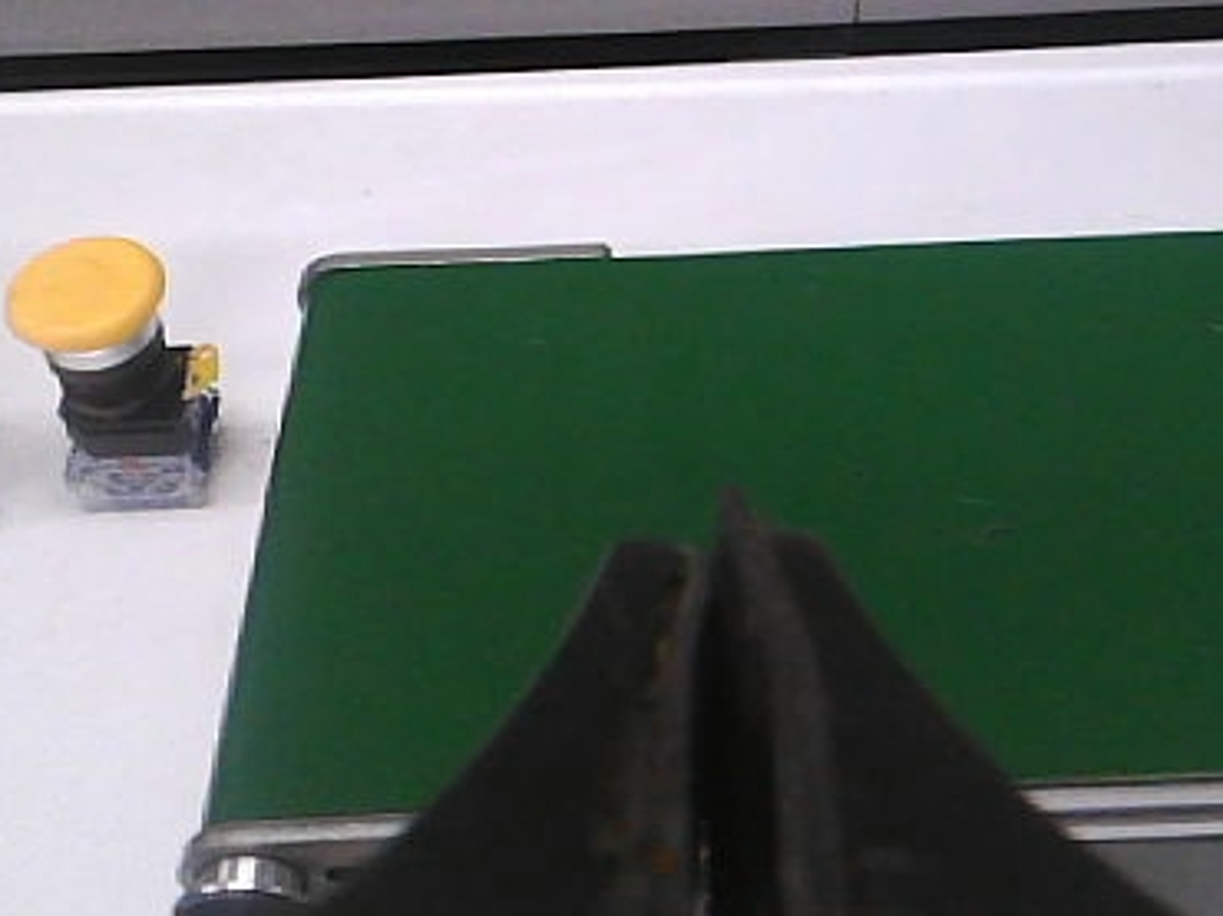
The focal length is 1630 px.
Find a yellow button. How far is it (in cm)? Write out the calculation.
Location: (84, 295)
Edges: (8, 295), (163, 295)
Apparent span = 163 − 8 = 155 px
Physical span ≈ 3.7 cm
Distance = focal length × physical span / apparent span = 1630 × 3.7 / 155 = 38.9 cm
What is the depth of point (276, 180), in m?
0.544
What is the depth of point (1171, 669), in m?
0.331
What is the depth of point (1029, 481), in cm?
36.5
